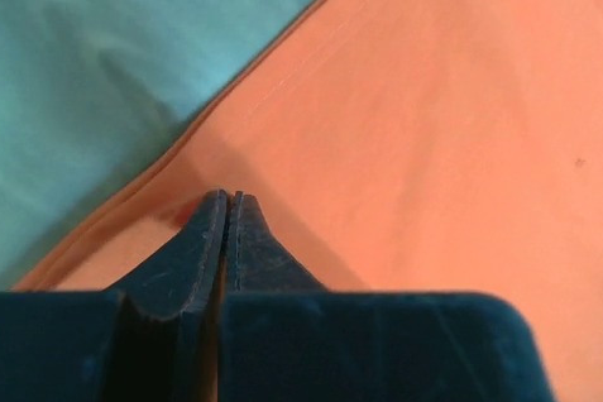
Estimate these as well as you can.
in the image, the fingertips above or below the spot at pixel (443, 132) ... below
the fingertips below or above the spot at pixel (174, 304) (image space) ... above
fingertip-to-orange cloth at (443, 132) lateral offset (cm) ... right: 9.2
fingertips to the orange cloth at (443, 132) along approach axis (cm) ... 6.2
